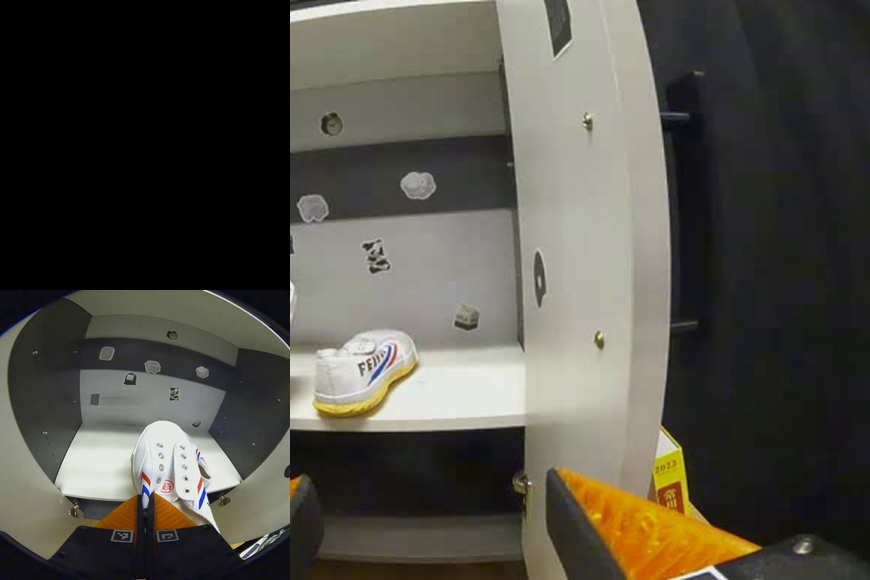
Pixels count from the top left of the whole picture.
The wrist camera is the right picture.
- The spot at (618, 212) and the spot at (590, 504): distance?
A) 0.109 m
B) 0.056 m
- A
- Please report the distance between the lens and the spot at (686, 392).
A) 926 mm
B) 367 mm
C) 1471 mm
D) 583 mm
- A
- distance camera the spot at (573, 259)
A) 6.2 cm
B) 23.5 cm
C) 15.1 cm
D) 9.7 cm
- B
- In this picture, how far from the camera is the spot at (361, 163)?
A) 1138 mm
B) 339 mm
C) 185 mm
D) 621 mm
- D
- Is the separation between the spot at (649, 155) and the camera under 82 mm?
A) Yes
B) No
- B
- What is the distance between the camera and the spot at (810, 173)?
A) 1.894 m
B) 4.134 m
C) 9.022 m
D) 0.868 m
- D
